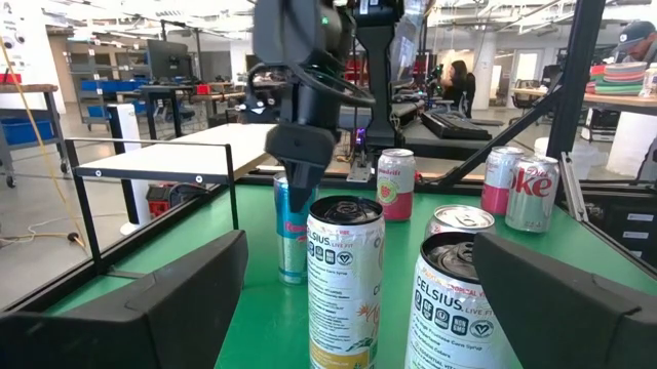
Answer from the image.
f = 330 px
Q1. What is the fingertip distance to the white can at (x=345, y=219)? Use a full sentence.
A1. The white can at (x=345, y=219) is located 11.3 cm from the end effector's fingertips.

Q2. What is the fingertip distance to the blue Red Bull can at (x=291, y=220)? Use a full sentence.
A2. The blue Red Bull can at (x=291, y=220) is located 28.2 cm from the end effector's fingertips.

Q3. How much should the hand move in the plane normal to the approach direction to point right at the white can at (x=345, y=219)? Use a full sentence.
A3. The sideways and vertical offset from the gripper's axis to the white can at (x=345, y=219) is 0.1 cm to the left and 4.1 cm down.

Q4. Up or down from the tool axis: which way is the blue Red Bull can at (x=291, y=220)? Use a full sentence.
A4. For pointing at the blue Red Bull can at (x=291, y=220), the required vertical shift in the gripper frame is down.

